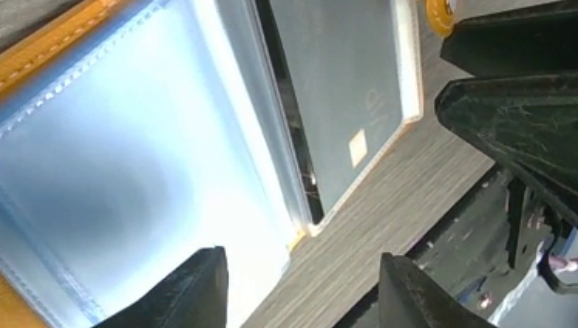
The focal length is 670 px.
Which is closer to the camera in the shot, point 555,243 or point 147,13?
point 147,13

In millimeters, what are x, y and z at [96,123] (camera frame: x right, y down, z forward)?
(-38, -8, 134)

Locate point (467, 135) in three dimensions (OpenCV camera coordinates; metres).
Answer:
(0.048, -0.008, 0.178)

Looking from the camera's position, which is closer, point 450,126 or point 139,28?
point 139,28

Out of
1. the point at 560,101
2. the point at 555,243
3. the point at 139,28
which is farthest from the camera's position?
the point at 555,243

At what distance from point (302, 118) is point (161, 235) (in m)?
0.050

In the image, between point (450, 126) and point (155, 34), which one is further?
point (450, 126)

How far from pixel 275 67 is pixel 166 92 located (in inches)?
1.28

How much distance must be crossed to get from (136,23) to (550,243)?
1.205 ft

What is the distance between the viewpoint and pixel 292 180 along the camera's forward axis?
187 millimetres

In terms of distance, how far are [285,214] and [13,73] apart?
0.290 ft

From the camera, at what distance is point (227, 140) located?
0.162 metres

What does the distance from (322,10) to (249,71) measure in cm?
2.8

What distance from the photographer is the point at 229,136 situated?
16.3cm

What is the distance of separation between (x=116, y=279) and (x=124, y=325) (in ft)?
0.181

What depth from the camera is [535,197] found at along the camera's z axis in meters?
0.371

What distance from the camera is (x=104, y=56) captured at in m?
0.130

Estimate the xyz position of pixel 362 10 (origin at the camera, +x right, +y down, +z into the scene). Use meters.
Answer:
(0.021, -0.043, 0.186)

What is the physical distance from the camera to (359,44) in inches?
7.51

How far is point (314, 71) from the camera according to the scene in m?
0.178

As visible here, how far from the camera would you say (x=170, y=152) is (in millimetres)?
151

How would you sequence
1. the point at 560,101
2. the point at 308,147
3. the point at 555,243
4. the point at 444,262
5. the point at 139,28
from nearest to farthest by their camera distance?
the point at 139,28, the point at 560,101, the point at 308,147, the point at 444,262, the point at 555,243

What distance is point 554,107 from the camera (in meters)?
0.165
